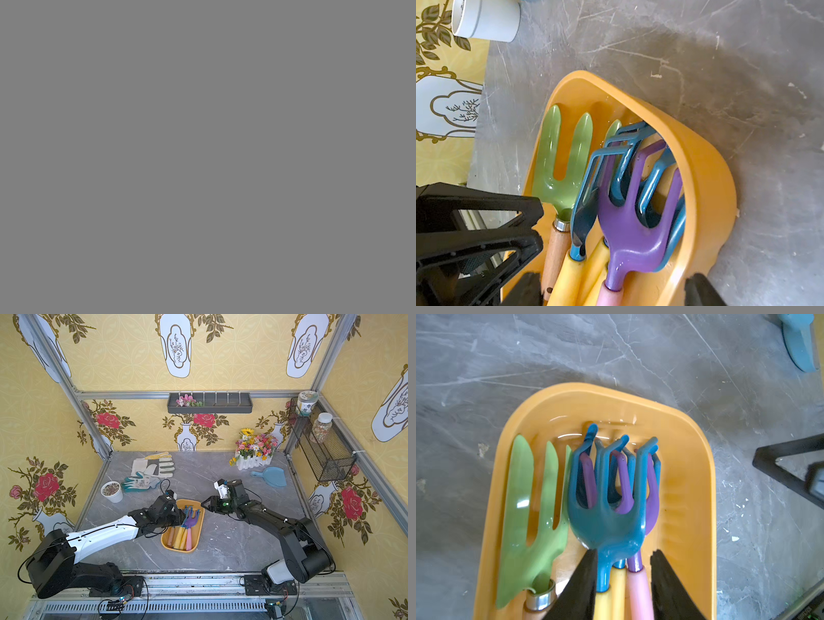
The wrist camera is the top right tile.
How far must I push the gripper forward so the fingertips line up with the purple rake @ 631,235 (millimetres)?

85

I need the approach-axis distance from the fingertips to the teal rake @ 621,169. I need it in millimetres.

118

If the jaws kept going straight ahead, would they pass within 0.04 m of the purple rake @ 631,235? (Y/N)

N

